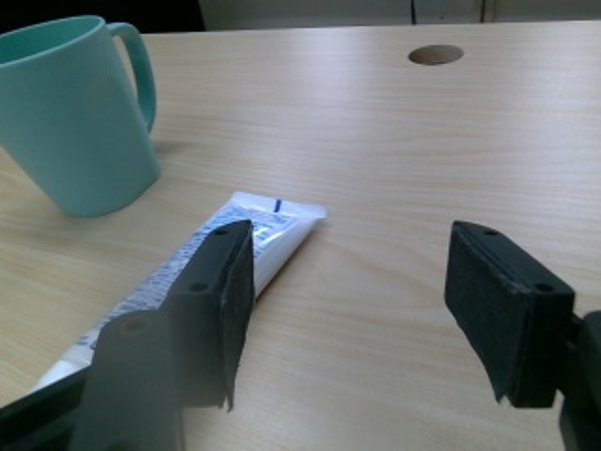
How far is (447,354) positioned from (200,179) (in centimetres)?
19.4

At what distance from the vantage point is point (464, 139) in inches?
10.19

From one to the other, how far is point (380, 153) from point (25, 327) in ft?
0.725

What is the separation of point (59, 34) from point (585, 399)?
1.048ft

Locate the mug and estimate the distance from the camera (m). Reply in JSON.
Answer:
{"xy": [59, 113], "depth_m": 0.218}

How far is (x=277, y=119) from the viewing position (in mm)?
326

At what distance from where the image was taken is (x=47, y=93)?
210mm

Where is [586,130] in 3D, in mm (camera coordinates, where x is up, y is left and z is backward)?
(58, -176, -242)

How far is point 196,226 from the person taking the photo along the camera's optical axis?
24.2 cm

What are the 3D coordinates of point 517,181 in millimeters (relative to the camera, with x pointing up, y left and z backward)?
(24, -119, -219)

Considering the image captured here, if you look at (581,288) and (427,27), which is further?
(427,27)

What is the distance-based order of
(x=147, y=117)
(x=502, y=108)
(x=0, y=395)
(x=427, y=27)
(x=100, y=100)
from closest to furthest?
(x=0, y=395) → (x=100, y=100) → (x=502, y=108) → (x=147, y=117) → (x=427, y=27)

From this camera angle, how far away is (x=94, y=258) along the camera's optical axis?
9.32 inches

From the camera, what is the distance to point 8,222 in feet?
0.921

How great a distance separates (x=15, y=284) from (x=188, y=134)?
0.163m

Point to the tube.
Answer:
(256, 233)

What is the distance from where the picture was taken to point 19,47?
0.850 feet

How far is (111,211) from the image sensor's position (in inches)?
10.54

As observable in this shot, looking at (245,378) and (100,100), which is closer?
(245,378)
